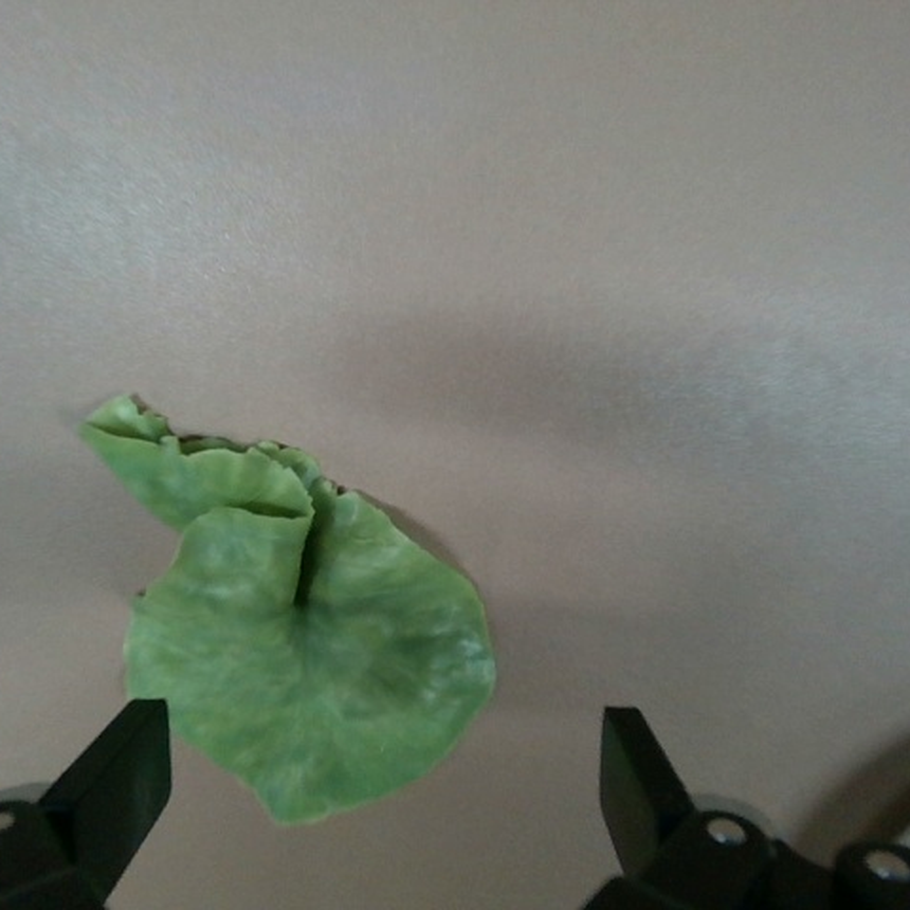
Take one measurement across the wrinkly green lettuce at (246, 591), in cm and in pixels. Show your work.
Real size ≈ 13.0 cm
Edge pixels: (125, 486), (440, 759)
Size in pixels = sqrt((440 - 125)^2 + (759 - 486)^2) = 417 px
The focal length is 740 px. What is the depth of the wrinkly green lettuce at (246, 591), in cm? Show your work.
Distance from the camera = focal length * real size / size in pixels = 740 * 13.0 / 417 = 23.1 cm
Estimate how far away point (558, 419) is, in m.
0.217
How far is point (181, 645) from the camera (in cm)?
22.3
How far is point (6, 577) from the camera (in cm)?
22.0
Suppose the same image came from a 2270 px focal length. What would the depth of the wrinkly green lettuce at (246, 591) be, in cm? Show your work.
Distance from the camera = focal length * real size / size in pixels = 2270 * 13.0 / 417 = 70.8 cm
